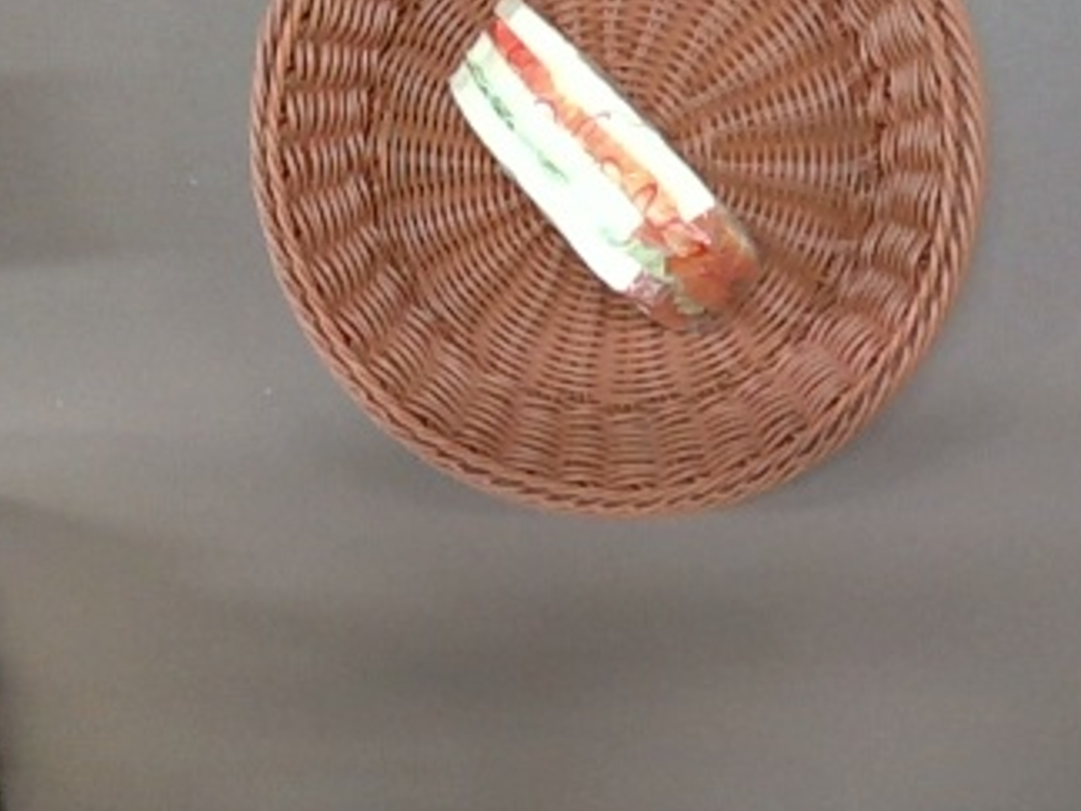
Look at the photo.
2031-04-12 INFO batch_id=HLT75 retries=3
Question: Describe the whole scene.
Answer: A round woven basket sits at the top of the view, with its upper edge cut off. Inside it, a white, red and green item like a packaged sandwich lies at a slant. The rest of the view is a plain grey surface with soft shadows.

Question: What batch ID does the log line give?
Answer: The batch ID is HLT75.

Question: How far is the sandwich at pixel x=602, y=158 from me, looking through this camera?
Answer: 467 millimetres

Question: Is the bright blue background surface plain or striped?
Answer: It's grey, not blue, and looks plain.

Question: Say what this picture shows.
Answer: A round reddish-brown woven basket on a grey surface holds a long white item with red and green parts that looks like a wrapped sandwich.

